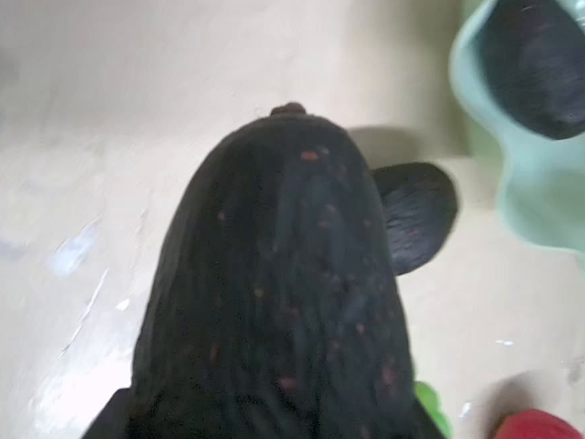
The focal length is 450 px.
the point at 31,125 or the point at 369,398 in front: the point at 369,398
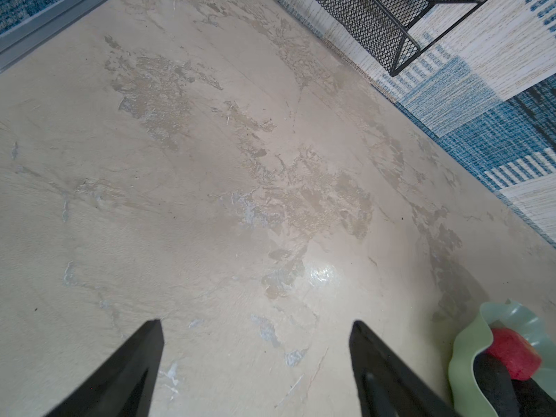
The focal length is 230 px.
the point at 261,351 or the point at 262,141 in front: the point at 261,351
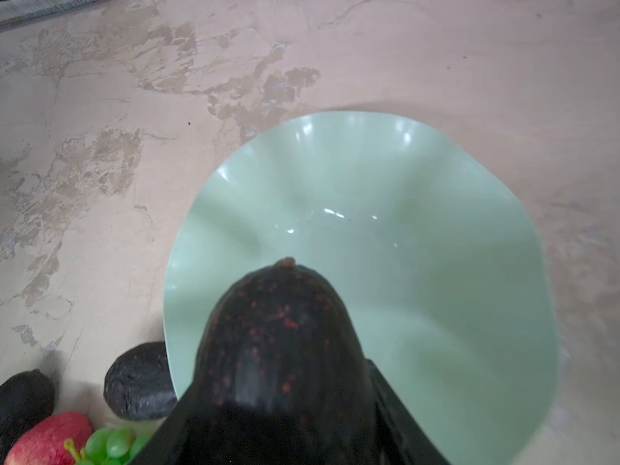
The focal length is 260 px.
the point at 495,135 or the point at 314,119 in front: the point at 314,119
